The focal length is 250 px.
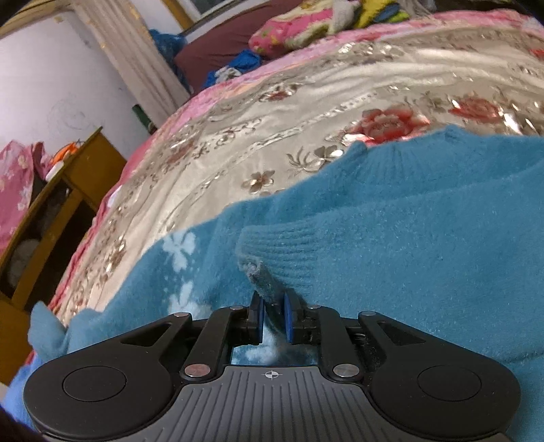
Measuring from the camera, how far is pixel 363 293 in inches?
5.73

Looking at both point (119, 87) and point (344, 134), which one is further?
point (119, 87)

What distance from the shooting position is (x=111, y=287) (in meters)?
0.335

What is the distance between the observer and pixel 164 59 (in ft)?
5.279

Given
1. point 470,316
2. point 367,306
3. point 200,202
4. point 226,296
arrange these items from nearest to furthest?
point 470,316, point 367,306, point 226,296, point 200,202

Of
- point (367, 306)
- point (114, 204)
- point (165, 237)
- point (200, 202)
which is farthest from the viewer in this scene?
point (114, 204)

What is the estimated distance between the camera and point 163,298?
211 mm

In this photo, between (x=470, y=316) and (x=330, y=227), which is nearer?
(x=470, y=316)

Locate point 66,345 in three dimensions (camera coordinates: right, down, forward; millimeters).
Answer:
(-242, 130, 203)

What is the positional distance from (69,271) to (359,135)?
74.1 cm

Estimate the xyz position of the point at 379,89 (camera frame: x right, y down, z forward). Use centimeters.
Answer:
(16.3, -22.0, 31.6)

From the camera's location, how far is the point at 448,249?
5.24 inches

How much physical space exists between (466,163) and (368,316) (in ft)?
0.570

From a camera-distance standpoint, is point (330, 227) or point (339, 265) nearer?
point (339, 265)

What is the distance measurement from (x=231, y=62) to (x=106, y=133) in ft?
3.735

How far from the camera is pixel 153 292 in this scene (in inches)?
8.37

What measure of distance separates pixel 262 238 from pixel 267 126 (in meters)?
0.260

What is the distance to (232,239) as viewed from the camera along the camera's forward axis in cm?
21.8

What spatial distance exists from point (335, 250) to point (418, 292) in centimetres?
6.6

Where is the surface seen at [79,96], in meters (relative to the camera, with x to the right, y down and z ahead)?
(-1.526, -1.098, 1.347)

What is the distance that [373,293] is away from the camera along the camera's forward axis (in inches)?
5.60

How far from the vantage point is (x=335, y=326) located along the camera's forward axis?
0.080 m

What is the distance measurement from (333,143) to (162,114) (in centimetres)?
205.9
